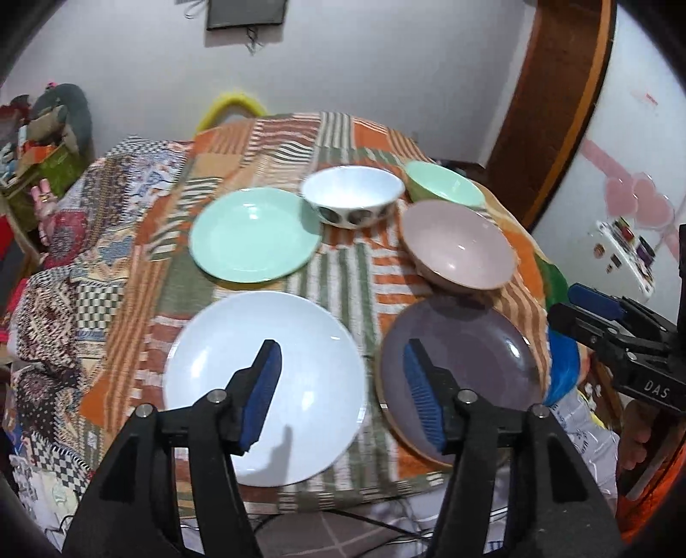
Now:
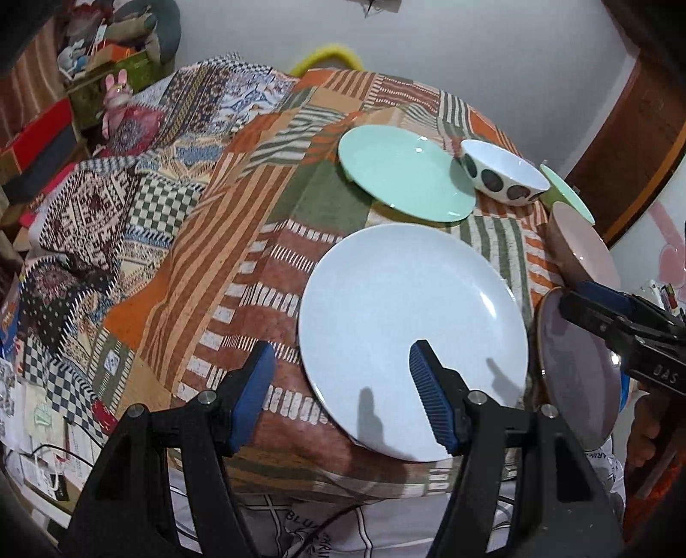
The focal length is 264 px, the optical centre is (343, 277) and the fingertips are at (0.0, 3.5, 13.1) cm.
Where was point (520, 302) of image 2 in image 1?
[359, 334]
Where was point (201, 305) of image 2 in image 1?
[124, 389]
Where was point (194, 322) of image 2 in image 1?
[123, 403]
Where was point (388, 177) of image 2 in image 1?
[235, 247]
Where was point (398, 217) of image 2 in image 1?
[240, 286]
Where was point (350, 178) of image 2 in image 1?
[197, 264]
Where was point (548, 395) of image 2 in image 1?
[391, 423]
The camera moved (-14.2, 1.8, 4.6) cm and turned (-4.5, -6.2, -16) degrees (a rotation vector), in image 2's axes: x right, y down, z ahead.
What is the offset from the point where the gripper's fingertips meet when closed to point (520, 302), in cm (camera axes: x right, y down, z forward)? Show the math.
Match in image 1: (359, 334)
Lens distortion: too large to triangulate
Estimated depth ≈ 21.8 cm
Right of the camera ≈ 17.4 cm
Down from the camera ≈ 2.5 cm
Offset = (right, down, depth) - fingertips = (17.4, 2.5, 21.8) - (0.0, 3.5, 13.1) = (17.4, -1.0, 8.7) cm
Between the fingers? no
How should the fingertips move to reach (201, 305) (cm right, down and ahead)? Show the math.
Match in image 1: (124, 389)
Lens distortion: too large to triangulate
Estimated depth ≈ 20.2 cm
Right of the camera ≈ -12.2 cm
Down from the camera ≈ 2.4 cm
Offset = (right, down, depth) - fingertips = (-12.2, 2.4, 20.2) - (0.0, 3.5, 13.1) = (-12.2, -1.1, 7.1) cm
Between the fingers? no
